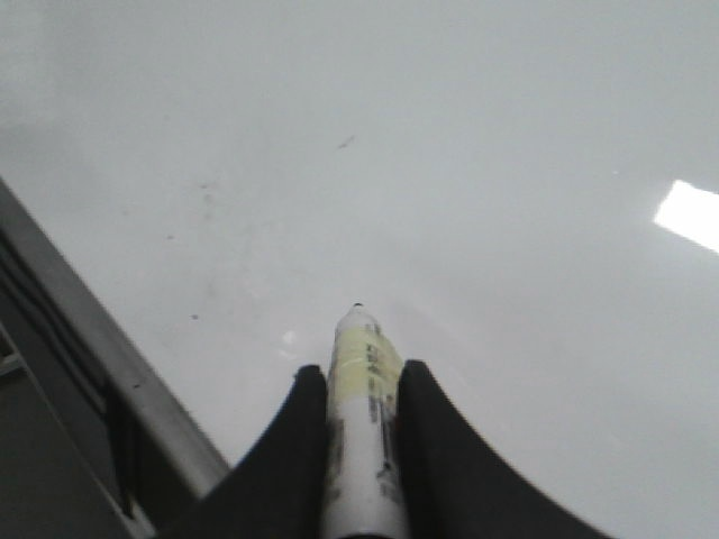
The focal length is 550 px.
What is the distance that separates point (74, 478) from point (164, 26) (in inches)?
40.83

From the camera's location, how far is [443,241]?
0.253 meters

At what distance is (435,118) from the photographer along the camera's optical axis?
27.6 cm

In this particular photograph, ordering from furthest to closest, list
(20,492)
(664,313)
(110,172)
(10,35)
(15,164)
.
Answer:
1. (20,492)
2. (10,35)
3. (15,164)
4. (110,172)
5. (664,313)

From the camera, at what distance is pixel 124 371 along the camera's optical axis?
0.288 meters

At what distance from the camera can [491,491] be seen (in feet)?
0.229

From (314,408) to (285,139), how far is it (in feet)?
0.764

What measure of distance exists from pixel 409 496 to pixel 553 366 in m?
0.150

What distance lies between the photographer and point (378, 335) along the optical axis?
18.4 cm

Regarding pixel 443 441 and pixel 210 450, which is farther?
pixel 210 450

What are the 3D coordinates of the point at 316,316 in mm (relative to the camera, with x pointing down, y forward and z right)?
(28, 263, -23)

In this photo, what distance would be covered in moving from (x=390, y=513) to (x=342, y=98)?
0.256m

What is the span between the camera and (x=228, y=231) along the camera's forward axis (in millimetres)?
298

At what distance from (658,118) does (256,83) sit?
0.702 ft

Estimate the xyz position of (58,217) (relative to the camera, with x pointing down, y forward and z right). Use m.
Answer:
(-0.025, 0.347, -0.191)

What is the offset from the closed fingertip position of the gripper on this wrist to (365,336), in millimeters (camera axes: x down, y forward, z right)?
(-8, 48, 0)

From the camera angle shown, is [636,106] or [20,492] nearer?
[636,106]

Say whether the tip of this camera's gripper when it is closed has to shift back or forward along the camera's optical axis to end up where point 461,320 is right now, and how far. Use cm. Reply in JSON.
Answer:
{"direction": "forward", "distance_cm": 12.1}

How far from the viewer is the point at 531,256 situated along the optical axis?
0.237 metres

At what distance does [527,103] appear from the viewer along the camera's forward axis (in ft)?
0.858

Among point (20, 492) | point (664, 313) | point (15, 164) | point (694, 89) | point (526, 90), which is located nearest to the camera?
point (664, 313)

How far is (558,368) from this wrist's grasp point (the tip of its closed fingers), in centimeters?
12.7

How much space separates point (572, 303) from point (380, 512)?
171 millimetres

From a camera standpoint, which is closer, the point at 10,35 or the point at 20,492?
the point at 10,35

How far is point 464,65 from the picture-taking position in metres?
0.281

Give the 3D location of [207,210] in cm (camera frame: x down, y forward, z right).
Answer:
(-2.6, 30.7, -8.8)

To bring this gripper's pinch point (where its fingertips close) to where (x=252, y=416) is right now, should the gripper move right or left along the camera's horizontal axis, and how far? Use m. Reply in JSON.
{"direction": "left", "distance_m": 0.053}
